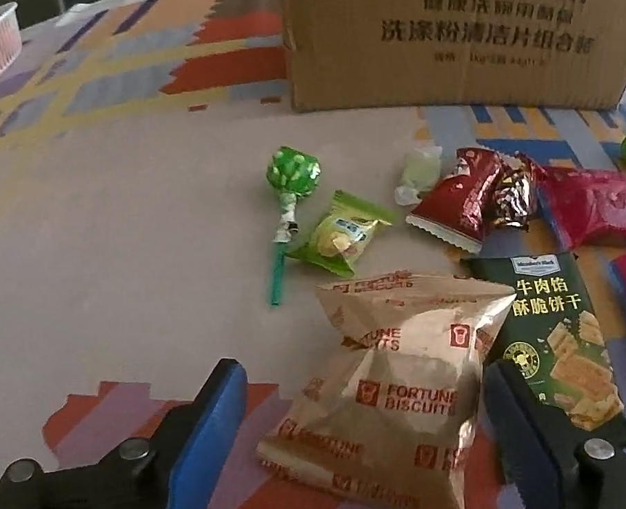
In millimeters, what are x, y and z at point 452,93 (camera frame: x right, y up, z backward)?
(81, 97, -231)

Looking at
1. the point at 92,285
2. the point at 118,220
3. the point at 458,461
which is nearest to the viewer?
the point at 458,461

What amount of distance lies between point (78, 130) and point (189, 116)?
0.096 metres

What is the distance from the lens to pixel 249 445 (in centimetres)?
13.3

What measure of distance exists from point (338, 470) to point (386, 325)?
4.6 centimetres

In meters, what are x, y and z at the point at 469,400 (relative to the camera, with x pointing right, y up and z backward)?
(0.042, -0.040, -0.106)

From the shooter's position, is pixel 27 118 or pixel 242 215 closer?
pixel 242 215

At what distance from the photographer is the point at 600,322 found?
143 millimetres

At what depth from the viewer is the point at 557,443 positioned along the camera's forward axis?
6.8cm

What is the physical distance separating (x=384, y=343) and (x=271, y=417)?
0.055 meters

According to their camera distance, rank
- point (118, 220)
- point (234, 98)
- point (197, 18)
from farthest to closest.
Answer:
point (197, 18), point (234, 98), point (118, 220)

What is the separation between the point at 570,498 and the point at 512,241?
134 mm

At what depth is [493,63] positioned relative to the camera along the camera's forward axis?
0.692ft

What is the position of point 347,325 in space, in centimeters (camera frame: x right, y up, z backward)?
(1.0, -2.1, -12.7)

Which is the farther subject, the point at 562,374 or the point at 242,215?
the point at 242,215

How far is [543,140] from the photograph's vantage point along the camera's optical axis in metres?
0.216

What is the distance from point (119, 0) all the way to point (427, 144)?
1.895 feet

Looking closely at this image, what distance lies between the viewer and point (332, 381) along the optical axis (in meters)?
0.116

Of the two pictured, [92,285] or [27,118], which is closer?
[92,285]

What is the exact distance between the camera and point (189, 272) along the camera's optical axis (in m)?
0.180

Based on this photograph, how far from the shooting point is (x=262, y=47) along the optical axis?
314mm

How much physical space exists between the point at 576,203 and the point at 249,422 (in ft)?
0.548

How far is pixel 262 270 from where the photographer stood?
0.177 m
